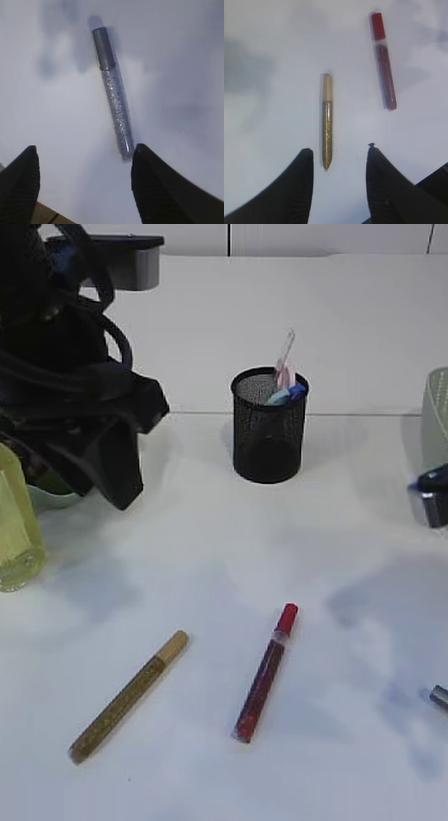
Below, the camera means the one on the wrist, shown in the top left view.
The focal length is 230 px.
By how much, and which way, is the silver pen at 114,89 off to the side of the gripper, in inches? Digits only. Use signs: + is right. +1.1
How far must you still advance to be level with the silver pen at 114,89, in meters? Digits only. 0.083
